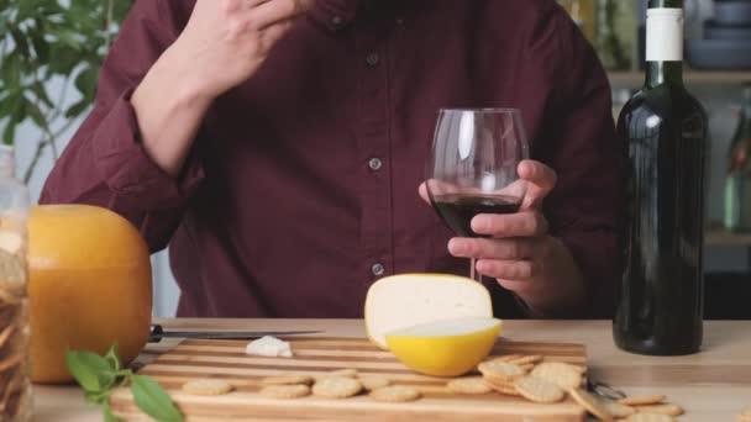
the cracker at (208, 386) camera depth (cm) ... 135
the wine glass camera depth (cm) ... 148
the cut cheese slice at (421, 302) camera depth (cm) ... 150
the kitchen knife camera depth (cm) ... 156
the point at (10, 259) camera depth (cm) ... 131
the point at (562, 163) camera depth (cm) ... 192
